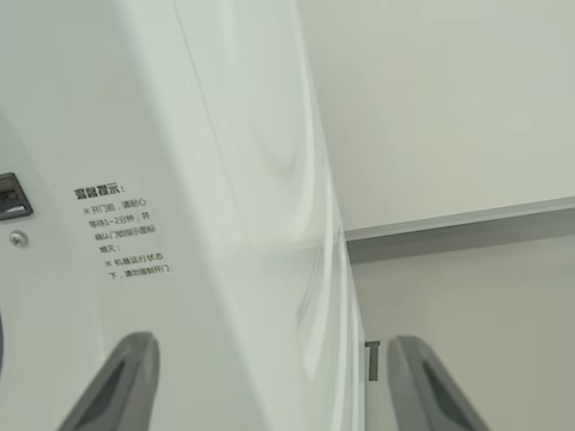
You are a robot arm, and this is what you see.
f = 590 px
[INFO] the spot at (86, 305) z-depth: 26 cm
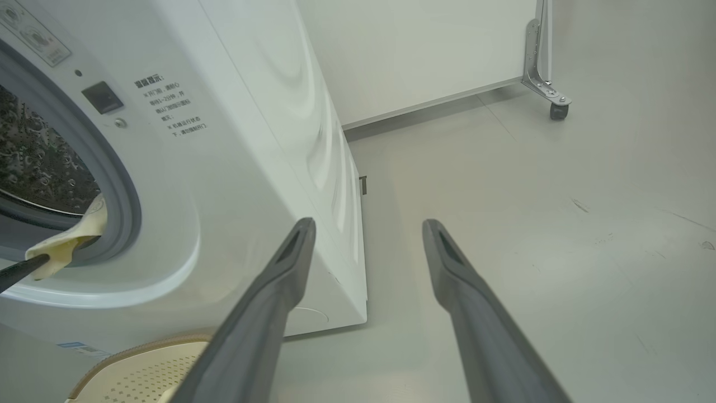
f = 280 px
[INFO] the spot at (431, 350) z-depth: 41 cm
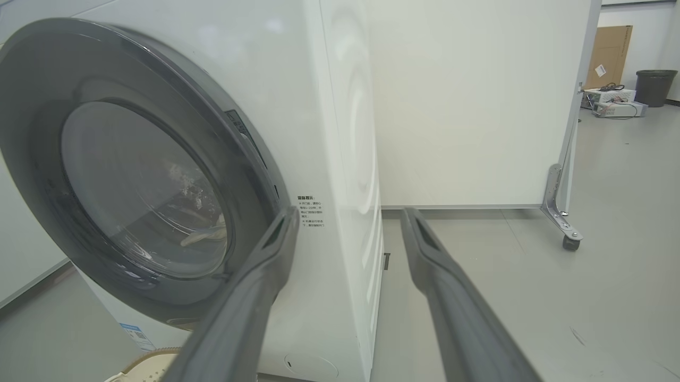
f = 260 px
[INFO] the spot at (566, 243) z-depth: 75 cm
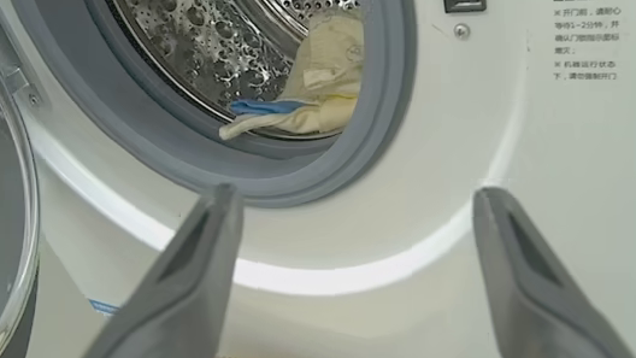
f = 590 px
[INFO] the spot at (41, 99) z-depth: 48 cm
